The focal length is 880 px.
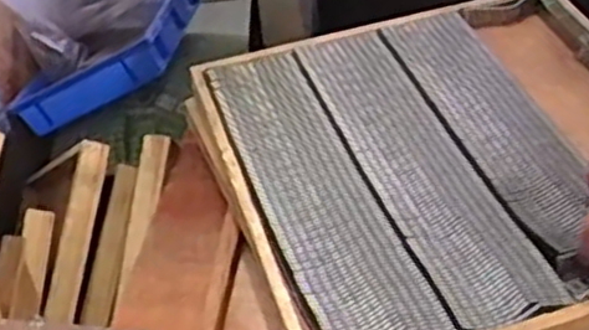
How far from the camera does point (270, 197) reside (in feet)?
2.371

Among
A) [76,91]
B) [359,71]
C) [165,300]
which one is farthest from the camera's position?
[76,91]

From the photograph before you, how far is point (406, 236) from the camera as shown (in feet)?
2.255

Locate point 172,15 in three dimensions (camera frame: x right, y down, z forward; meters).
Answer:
(-0.193, -0.237, 1.388)

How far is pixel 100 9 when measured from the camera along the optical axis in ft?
4.784

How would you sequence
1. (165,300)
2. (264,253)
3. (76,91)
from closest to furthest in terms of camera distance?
(264,253), (165,300), (76,91)

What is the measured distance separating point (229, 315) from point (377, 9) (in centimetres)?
41.8

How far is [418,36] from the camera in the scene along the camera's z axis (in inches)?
34.53

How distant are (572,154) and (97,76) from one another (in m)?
0.728

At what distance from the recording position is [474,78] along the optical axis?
821 millimetres

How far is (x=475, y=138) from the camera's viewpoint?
0.762 meters

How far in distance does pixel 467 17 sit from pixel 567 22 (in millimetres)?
101

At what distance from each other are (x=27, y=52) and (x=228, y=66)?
0.623 meters

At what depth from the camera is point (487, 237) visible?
0.679 meters

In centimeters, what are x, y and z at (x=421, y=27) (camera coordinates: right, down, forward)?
(13.0, -14.0, 88.4)

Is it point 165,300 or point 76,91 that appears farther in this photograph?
point 76,91

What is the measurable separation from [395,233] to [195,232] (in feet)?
0.731

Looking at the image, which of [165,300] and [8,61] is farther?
[8,61]

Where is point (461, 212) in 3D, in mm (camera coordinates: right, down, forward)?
(135, 38, 702)

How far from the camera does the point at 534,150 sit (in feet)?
2.463

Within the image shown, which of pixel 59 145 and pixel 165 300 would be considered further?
pixel 59 145

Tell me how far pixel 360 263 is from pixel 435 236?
6.5 centimetres

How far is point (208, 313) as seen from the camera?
72.3cm
